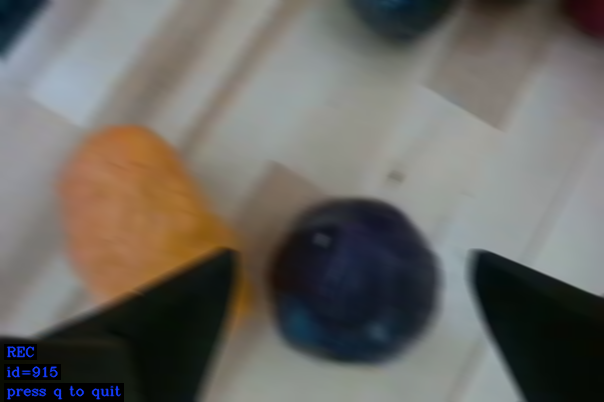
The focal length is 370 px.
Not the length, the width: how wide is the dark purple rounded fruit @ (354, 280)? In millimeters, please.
62
